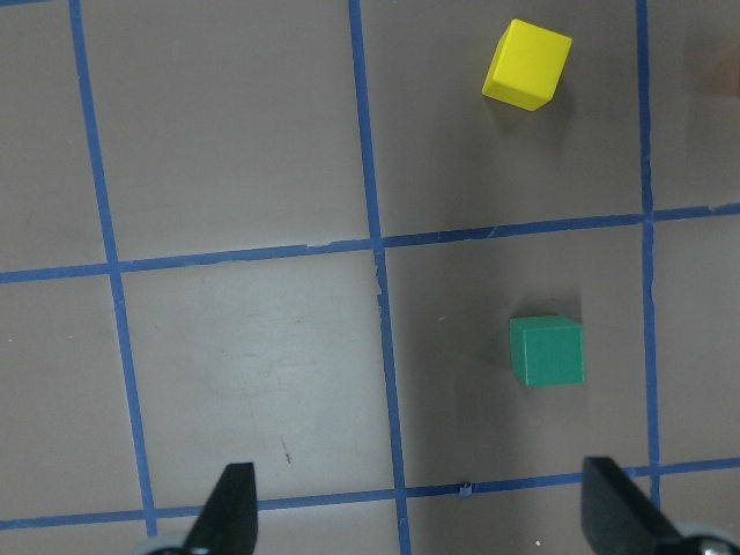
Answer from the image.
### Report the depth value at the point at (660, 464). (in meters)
Approximately 0.502 meters.

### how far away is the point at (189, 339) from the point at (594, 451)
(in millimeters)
Approximately 391 millimeters.

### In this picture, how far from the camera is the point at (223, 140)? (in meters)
Approximately 0.470 meters.

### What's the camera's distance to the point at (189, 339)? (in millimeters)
Approximately 491 millimeters.

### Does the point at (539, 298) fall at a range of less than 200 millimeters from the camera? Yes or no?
No.

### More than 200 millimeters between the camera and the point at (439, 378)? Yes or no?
Yes.

